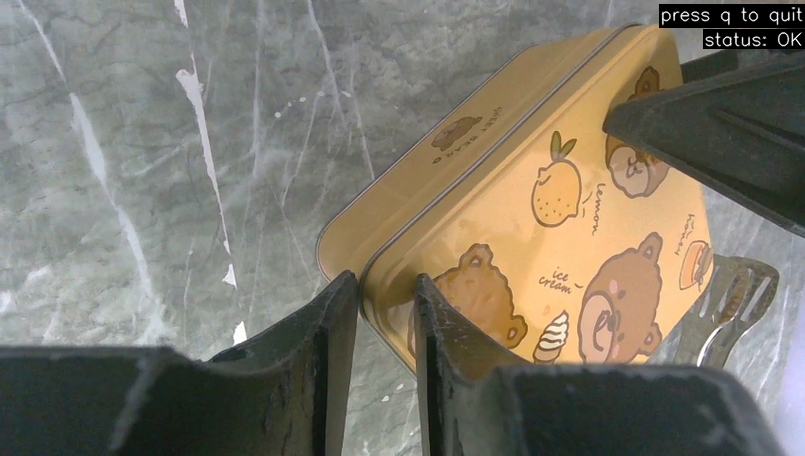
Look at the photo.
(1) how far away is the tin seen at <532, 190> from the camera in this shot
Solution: roughly 163 millimeters
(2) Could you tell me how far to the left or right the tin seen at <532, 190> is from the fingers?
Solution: right: 58 millimeters
